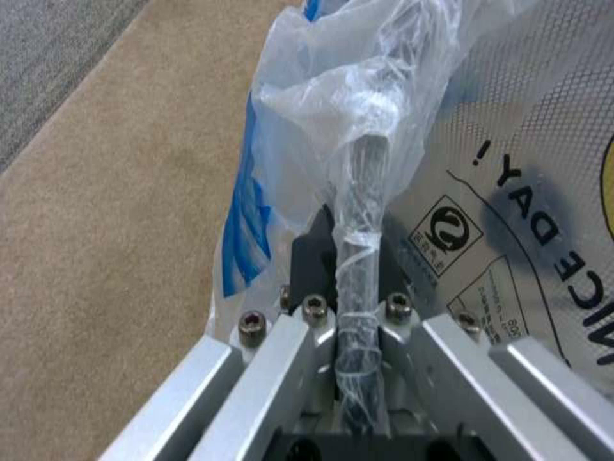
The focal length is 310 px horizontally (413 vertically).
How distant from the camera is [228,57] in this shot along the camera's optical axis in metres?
0.511

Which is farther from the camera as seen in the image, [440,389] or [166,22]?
[166,22]

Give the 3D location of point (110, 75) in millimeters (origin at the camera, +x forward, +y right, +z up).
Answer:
(474, -302, 181)

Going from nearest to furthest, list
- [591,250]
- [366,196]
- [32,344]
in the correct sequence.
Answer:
[366,196] → [591,250] → [32,344]

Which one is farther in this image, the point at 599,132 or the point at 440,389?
the point at 599,132

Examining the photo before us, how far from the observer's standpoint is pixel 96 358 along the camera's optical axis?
1.196ft

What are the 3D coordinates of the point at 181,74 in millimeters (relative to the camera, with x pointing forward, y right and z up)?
(491, -199, 188)

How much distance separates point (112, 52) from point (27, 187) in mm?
197

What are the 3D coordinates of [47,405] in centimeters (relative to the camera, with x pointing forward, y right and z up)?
(34.4, -29.1, -14.4)

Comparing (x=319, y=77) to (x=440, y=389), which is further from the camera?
(x=319, y=77)

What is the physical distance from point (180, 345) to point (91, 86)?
32.8 cm

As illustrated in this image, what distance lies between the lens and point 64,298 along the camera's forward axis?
0.378 metres

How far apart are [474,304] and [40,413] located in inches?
18.11

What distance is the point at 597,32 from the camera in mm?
158

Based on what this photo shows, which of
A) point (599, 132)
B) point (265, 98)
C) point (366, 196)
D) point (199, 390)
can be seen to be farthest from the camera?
point (599, 132)

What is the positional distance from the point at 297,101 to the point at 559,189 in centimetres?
18.2

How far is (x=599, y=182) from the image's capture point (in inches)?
7.12

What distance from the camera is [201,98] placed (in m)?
0.482

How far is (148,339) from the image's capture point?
1.239ft

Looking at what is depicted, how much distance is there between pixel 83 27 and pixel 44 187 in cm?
22.3

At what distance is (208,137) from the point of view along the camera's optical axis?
465 mm

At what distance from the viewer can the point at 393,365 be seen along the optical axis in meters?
0.099

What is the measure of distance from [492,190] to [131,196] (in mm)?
425
